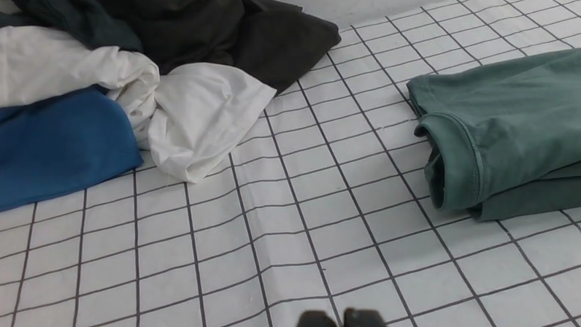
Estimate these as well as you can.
Input: What is the distance between the camera and point (397, 48)? Report lengths in centimeters.
Output: 78.8
Input: How far is point (141, 179) from where the picture was taken? Report lengths in centimeters.
Output: 65.1
Input: ok so point (562, 261) and point (50, 255), which one is further away from the camera in this shot
Output: point (50, 255)
Input: Point (490, 303) is how far from the camera? Report lengths in centimeters.
Output: 43.9
Input: If I'm looking through this camera, how far away is point (300, 182)? Report lengths in centimeters.
Output: 59.7
Input: Need depth of point (159, 62) from the camera. Report lengths in centimeters.
Output: 72.0
Input: Judging from the image, how far is point (397, 48) from point (300, 182)? Report lengths in centimeters.
Output: 27.3
